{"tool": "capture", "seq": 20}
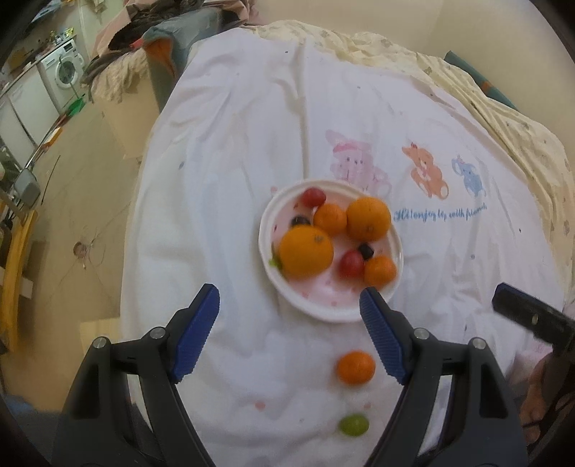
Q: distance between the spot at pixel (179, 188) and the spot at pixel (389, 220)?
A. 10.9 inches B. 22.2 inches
A. 10.9 inches
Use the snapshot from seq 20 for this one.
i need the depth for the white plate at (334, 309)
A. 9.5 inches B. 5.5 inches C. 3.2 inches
A. 9.5 inches
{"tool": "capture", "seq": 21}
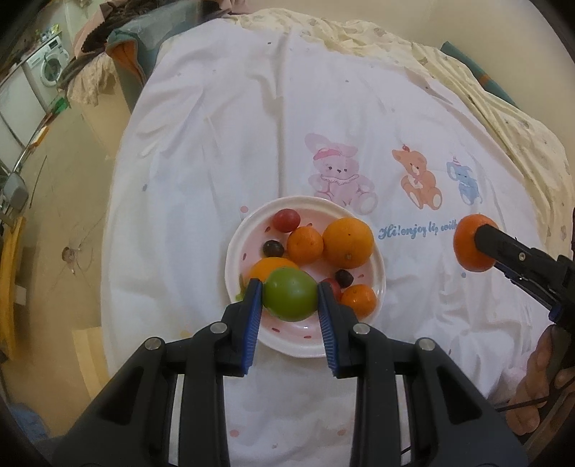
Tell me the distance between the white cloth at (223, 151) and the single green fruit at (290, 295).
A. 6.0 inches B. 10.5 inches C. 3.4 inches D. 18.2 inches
B. 10.5 inches
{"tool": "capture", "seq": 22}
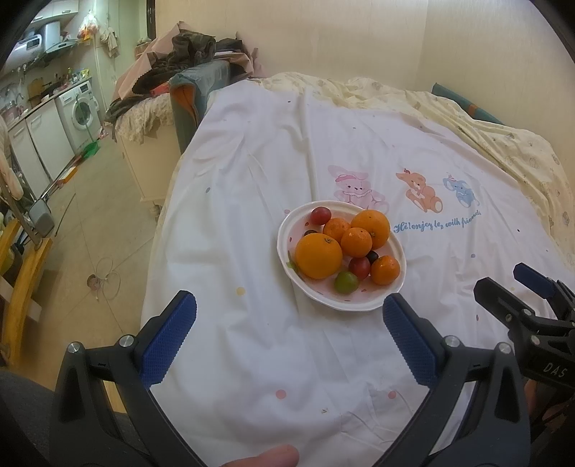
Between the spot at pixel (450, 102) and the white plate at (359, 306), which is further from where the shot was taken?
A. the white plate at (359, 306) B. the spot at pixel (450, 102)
B. the spot at pixel (450, 102)
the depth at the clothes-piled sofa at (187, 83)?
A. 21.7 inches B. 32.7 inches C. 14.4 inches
C. 14.4 inches
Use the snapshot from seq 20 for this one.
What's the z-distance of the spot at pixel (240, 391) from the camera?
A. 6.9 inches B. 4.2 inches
A. 6.9 inches
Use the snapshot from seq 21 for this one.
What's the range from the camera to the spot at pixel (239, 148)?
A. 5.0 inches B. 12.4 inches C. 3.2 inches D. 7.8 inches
B. 12.4 inches
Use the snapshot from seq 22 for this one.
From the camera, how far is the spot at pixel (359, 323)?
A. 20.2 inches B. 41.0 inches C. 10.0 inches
C. 10.0 inches
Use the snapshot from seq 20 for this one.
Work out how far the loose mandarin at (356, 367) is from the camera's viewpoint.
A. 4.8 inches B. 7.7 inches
B. 7.7 inches
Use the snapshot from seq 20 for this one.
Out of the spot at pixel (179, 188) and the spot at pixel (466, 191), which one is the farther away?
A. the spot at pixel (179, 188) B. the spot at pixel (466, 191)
B. the spot at pixel (466, 191)
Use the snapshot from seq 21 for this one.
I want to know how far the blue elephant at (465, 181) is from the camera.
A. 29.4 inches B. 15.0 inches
B. 15.0 inches
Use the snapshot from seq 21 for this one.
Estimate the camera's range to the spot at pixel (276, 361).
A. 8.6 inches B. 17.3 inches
A. 8.6 inches
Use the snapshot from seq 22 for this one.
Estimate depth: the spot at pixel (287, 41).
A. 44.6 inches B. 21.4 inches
A. 44.6 inches
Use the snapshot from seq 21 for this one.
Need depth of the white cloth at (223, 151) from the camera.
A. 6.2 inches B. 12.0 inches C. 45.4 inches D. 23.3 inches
B. 12.0 inches
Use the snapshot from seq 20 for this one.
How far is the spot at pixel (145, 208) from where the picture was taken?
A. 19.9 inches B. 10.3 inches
B. 10.3 inches
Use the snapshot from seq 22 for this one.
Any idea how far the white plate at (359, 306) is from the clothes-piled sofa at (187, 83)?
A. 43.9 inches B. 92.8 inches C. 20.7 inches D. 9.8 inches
C. 20.7 inches
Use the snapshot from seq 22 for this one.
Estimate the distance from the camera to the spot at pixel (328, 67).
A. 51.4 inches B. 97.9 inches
A. 51.4 inches
